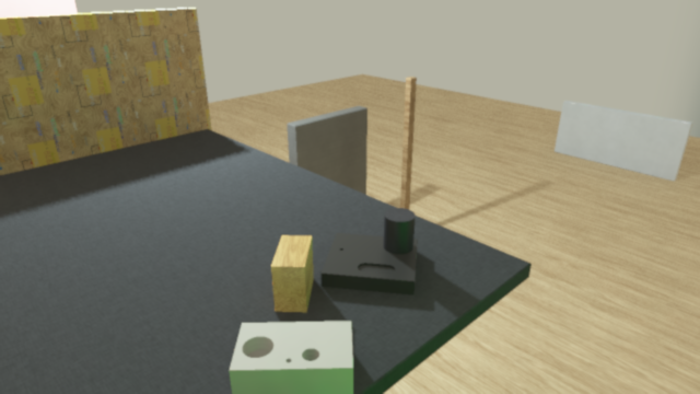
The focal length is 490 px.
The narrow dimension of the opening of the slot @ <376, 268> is 26 mm.
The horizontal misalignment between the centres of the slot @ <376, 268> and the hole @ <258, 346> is 242 mm.
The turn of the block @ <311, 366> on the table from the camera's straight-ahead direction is 89 degrees.
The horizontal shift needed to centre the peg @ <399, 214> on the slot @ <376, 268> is 75 mm.
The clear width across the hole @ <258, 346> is 36 mm.
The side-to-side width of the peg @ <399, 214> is 49 mm.
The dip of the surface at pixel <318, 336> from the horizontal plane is 0 degrees.
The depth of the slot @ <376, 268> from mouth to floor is 4 mm.
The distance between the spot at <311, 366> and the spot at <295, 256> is 182 mm.
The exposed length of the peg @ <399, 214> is 59 mm.
